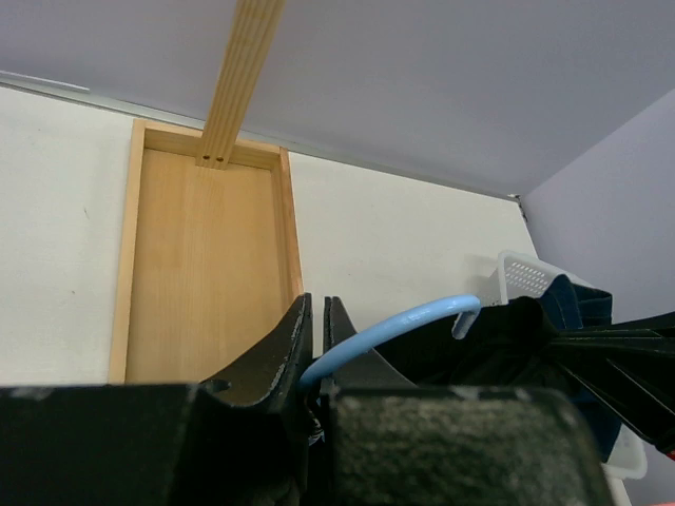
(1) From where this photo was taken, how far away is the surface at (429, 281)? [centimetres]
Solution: 77.2cm
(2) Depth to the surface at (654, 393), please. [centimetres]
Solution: 24.4cm
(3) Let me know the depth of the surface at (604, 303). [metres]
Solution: 0.751m
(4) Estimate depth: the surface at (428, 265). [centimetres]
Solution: 79.2cm
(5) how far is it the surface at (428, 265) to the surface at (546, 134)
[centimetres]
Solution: 38.5cm
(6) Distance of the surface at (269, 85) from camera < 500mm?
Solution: no
